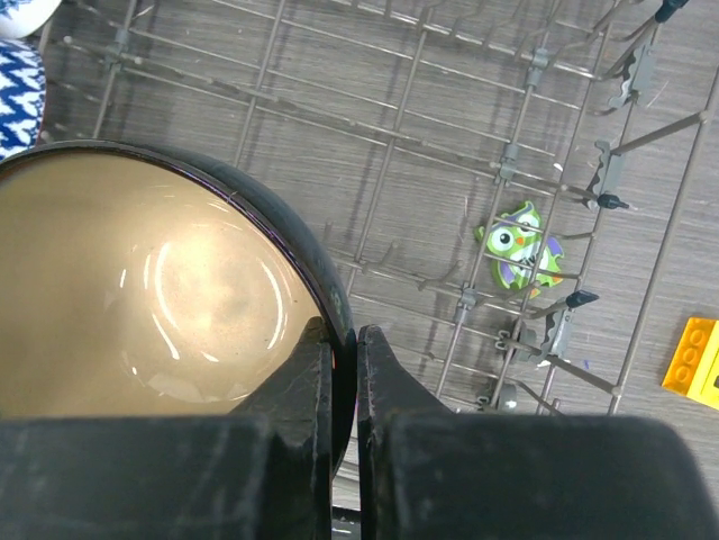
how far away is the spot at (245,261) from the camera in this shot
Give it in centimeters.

17.4 cm

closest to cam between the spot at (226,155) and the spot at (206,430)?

the spot at (206,430)

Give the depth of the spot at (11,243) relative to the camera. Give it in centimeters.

14.0 cm

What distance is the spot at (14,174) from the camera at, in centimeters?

12.3 cm

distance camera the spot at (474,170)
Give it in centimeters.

39.8 cm

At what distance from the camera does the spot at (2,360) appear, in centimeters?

14.9 cm

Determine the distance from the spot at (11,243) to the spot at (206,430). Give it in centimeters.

14.1 cm

